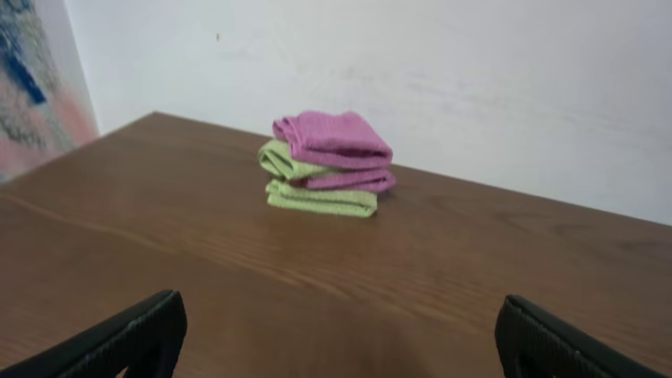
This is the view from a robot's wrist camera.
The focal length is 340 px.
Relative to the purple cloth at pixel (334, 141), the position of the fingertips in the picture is lower.
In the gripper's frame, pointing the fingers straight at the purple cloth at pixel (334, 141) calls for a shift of 6 millimetres left and 73 millimetres down.
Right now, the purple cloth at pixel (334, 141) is 379 millimetres from the gripper tips.
